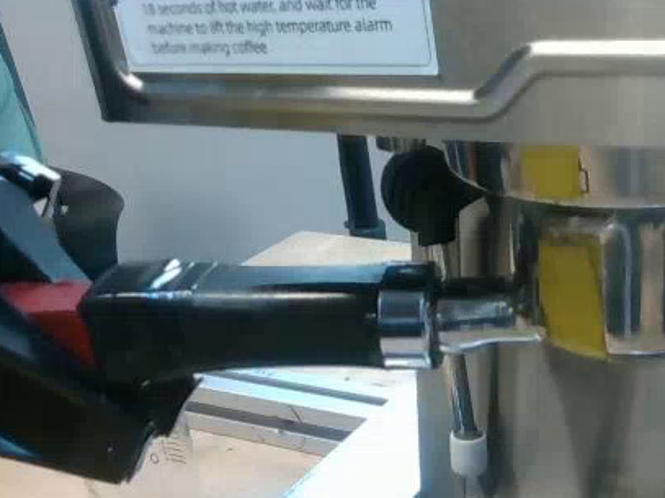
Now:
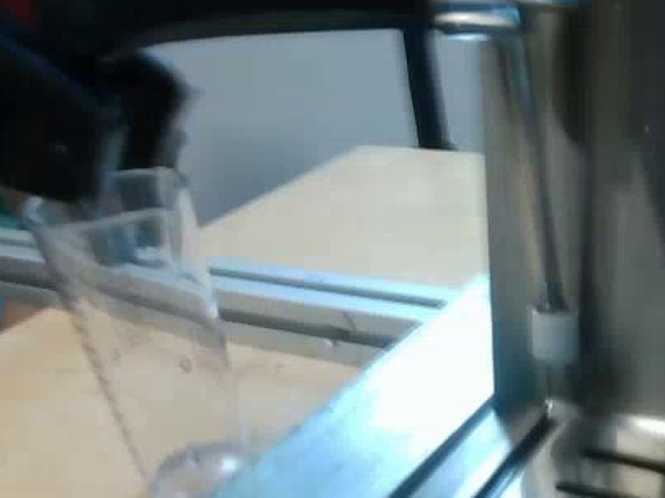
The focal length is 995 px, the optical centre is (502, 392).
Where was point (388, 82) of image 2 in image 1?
[320, 157]
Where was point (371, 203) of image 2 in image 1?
hidden
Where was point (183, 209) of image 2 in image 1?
hidden
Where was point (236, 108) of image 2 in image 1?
[172, 175]
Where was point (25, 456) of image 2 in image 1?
out of view
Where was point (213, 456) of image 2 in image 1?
out of view
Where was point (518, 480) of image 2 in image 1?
out of view
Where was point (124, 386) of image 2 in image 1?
hidden
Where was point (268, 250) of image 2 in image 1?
hidden
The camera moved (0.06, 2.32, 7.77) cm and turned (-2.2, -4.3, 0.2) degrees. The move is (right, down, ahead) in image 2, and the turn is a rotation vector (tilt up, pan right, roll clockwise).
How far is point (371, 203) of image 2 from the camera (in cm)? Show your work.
Match in image 1: hidden, so can't triangulate
Depth ≈ 64.3 cm
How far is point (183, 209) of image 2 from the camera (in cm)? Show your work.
Match in image 1: hidden, so can't triangulate
Depth ≈ 32.7 cm
